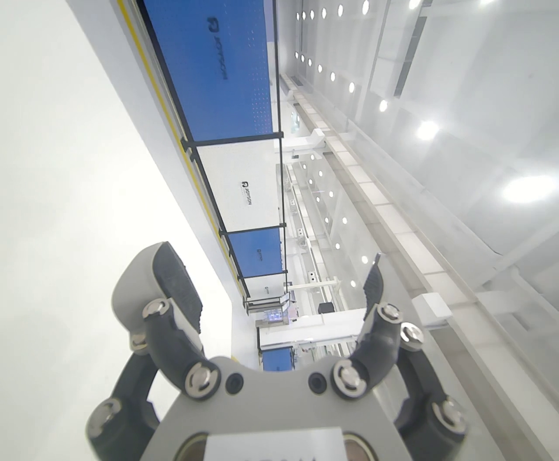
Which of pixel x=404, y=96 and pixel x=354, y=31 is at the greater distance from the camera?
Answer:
Farther: pixel x=354, y=31
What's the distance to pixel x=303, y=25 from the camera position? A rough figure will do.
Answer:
It's 17 ft away.
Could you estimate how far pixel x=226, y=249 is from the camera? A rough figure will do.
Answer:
The camera is 10 ft from pixel x=226, y=249.
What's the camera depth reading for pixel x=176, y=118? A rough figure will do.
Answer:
The camera is 7 ft from pixel x=176, y=118.
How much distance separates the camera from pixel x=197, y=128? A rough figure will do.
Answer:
That's 7 ft.
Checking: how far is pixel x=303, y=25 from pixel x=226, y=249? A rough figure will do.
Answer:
Estimated: 22 ft.
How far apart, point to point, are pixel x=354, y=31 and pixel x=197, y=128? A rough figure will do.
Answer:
13 ft
